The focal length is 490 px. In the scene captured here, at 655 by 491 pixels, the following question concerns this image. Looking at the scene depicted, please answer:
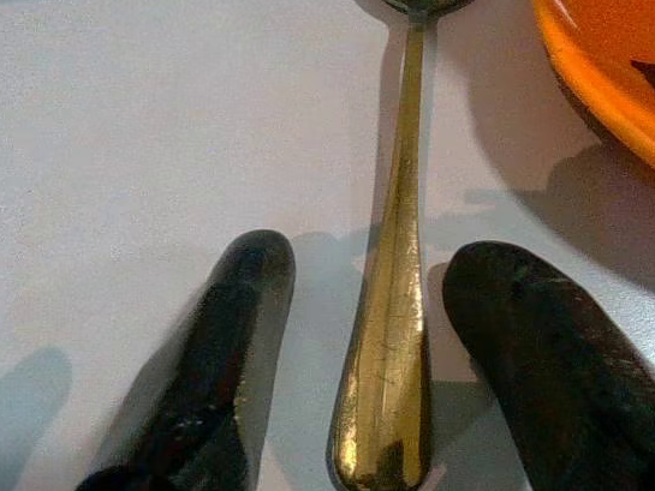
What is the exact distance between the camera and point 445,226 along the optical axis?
10.9 centimetres

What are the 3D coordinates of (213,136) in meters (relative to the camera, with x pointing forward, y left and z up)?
(0.132, 0.031, 0.030)

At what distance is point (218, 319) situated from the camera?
70 mm

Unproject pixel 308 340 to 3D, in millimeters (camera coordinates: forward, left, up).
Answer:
(102, 4, -20)

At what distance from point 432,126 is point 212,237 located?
0.06 m

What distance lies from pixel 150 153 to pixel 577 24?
0.11 metres

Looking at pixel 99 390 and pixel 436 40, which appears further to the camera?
pixel 436 40

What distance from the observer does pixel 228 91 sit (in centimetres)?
13.8

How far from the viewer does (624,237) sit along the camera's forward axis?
104 millimetres

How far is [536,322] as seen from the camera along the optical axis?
0.235 feet

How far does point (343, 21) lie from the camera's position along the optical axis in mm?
143

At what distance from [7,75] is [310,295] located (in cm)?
12.7

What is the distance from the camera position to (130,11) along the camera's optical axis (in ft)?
0.53

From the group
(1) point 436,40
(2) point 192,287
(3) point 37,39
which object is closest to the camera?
(2) point 192,287

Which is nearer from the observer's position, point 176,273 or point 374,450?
point 374,450

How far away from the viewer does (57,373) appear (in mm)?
108

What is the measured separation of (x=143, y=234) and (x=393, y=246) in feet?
0.20
